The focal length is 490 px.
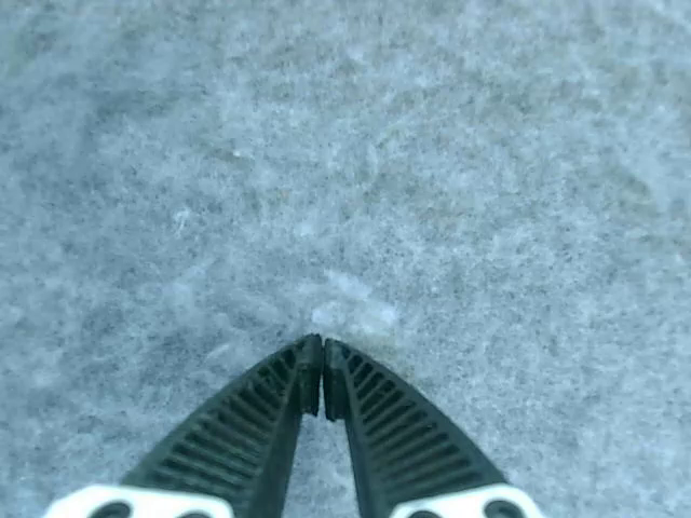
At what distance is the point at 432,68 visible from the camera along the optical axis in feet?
0.484

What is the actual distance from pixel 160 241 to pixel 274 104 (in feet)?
0.175

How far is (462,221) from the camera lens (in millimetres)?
141

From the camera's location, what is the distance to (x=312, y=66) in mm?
149

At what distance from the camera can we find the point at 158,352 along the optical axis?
13.9 centimetres

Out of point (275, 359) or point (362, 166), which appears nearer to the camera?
point (275, 359)

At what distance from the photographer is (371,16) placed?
0.150 metres

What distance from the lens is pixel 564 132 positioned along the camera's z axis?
0.471ft

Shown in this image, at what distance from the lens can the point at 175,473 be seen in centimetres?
7.9

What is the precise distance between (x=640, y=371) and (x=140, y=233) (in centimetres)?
14.7

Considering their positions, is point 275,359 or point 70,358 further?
point 70,358

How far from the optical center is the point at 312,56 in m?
0.150

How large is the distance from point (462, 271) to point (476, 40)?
71mm

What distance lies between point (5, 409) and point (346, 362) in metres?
0.103

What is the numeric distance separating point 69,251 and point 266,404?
8.6 cm

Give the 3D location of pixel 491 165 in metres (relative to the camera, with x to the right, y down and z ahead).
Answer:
(0.039, -0.028, 0.143)

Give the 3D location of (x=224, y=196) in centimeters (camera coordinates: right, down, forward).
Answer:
(-4.0, -1.9, 14.5)

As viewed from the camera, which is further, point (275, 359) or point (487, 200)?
point (487, 200)

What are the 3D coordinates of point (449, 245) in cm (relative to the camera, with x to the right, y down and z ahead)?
(2.7, -0.4, 14.1)

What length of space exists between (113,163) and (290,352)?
8.3 centimetres

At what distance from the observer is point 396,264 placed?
5.52 inches
